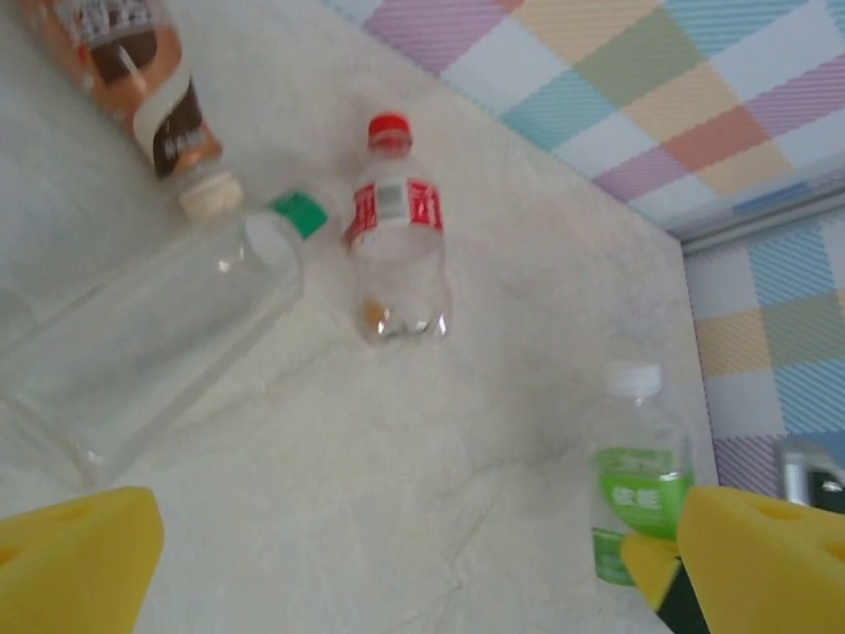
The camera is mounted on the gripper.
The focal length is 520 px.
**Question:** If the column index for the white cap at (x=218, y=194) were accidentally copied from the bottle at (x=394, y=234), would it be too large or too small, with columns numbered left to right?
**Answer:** too large

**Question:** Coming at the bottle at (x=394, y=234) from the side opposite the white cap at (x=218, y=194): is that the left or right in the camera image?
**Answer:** right

